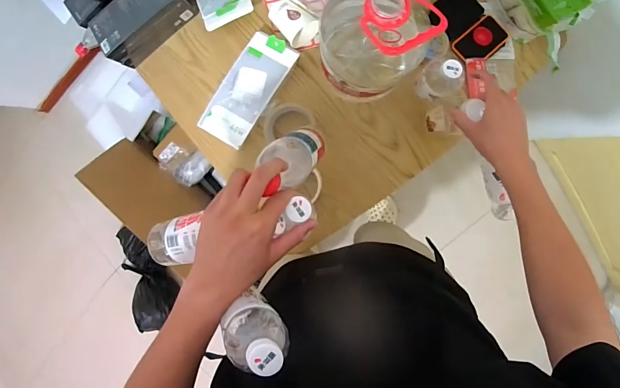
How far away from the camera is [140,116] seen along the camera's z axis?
1.221 metres

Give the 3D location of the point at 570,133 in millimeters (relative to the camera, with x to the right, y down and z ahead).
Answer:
(864, -241, 1132)

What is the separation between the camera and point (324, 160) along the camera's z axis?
0.774 meters

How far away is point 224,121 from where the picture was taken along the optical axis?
2.452 ft

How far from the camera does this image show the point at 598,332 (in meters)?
0.320

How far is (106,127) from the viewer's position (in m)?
1.359

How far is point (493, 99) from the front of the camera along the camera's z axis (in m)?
0.497

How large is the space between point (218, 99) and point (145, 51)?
227 millimetres

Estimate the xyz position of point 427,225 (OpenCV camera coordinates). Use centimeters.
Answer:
(45.1, 11.6, 149.2)

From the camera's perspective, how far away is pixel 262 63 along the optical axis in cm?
73.5

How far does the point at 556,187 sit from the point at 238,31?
1445 millimetres

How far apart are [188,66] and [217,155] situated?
20.0 centimetres

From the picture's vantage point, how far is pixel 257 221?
0.382 metres

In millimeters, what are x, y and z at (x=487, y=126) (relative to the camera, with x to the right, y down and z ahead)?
(240, -100, 507)

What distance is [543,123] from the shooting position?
1238 mm
